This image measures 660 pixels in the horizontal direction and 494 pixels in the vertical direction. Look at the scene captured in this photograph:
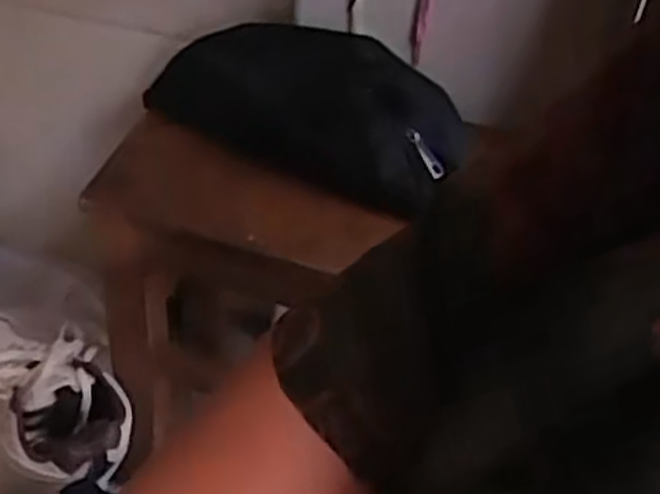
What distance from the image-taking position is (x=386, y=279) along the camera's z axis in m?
0.34

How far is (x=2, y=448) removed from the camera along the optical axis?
75.9 cm

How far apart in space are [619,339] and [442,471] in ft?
0.26

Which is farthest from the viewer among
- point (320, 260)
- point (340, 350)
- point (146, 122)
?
point (146, 122)

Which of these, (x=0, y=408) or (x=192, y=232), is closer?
(x=192, y=232)

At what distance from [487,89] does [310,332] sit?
0.45 m

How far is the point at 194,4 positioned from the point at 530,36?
436 millimetres

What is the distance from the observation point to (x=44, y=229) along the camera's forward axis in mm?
1205

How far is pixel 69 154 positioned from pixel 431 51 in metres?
0.60

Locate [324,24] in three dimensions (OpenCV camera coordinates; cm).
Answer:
(-0.5, -19.4, 76.0)

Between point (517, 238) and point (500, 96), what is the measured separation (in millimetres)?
490

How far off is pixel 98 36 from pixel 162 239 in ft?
1.29

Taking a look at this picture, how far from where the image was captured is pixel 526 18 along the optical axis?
2.367 feet

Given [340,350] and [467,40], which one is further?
[467,40]

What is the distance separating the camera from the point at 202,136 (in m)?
0.69

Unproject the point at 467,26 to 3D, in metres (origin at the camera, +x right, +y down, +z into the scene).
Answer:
(0.114, -0.183, 0.732)

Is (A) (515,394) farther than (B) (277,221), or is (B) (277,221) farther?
(B) (277,221)

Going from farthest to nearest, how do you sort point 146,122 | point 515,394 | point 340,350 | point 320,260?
point 146,122
point 320,260
point 340,350
point 515,394

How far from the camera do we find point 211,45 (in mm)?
730

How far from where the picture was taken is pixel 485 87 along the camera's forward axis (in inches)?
29.54

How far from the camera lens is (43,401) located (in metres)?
0.74

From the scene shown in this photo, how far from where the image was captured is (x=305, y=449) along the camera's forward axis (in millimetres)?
353

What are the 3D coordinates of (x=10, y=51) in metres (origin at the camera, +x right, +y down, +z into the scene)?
(-0.370, -0.226, 0.996)
